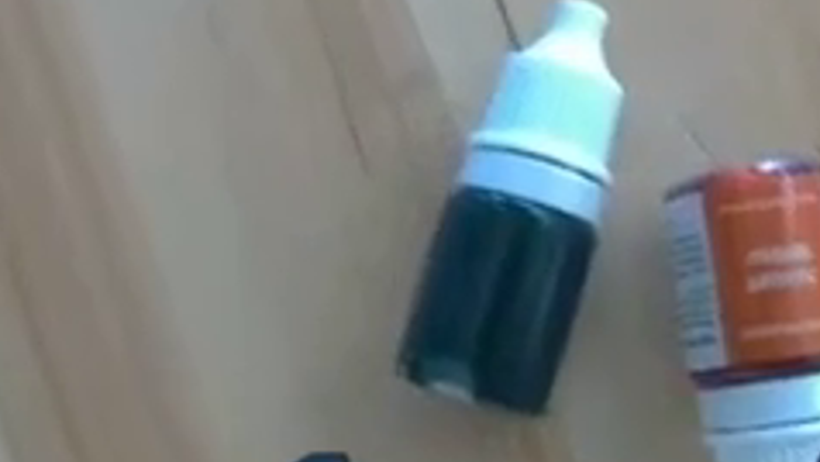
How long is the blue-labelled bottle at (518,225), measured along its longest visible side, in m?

Probably 0.049 m.

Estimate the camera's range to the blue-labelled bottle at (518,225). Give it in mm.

It's roughly 125 mm from the lens.

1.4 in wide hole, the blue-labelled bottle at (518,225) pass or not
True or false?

True

